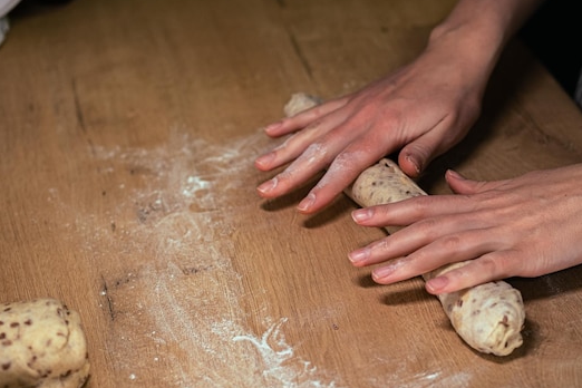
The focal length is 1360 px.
(1) What distance separates the rolled dough log located at (465, 307) from the camera (m)? Leave out the unit.
Solution: 0.897
